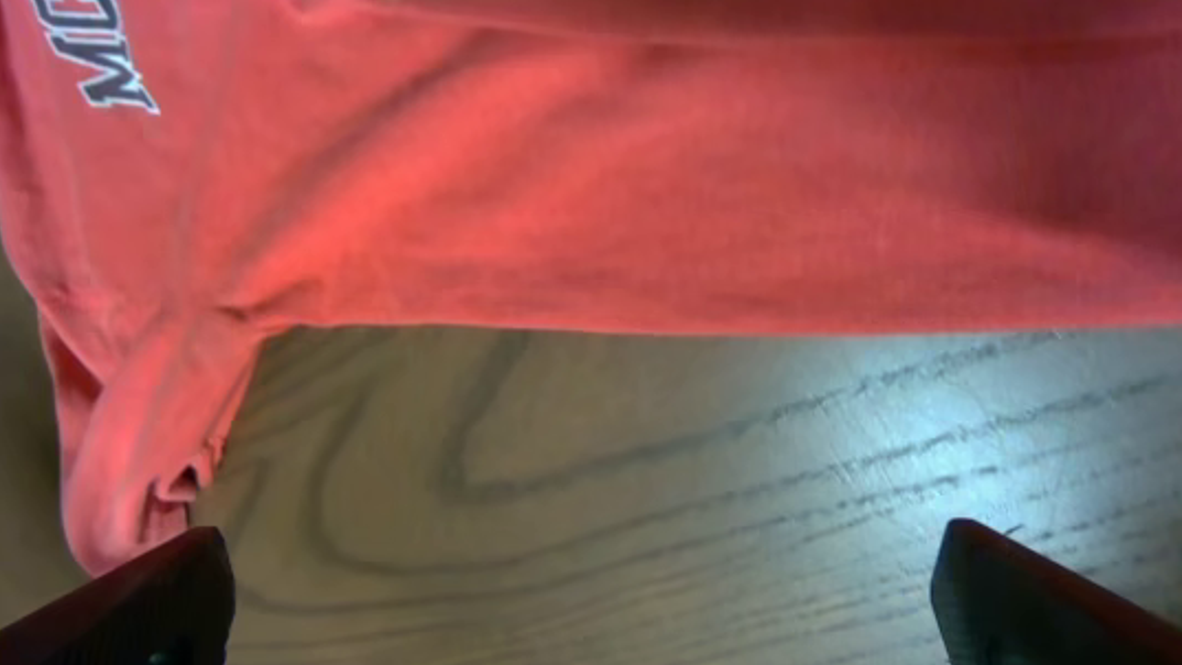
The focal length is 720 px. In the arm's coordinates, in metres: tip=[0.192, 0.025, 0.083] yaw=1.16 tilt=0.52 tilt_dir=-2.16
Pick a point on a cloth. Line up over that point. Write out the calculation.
Cloth: at (610, 128)
Spot straight below the gripper: (775, 348)
Gap right in the image ≈ -0.046 m
Gap up in the image ≈ 0.050 m
Image right, in the arm's axes = (cos(yaw), sin(yaw)) = (cos(1.16), sin(1.16)) = (0.399, 0.917)
Image up, in the arm's axes = (-sin(yaw), cos(yaw)) = (-0.917, 0.399)
Move = gap right * image right + gap up * image up = -0.046 * (0.399, 0.917) + 0.050 * (-0.917, 0.399) = (-0.064, -0.022) m
New position = tip + move = (0.192, 0.025) + (-0.064, -0.022) = (0.128, 0.003) m
Length of the move = sqrt((-0.064)^2 + (-0.022)^2) = 0.068 m
Lined up already (within 0.02 m)? 0.068 >= 0.02, so no
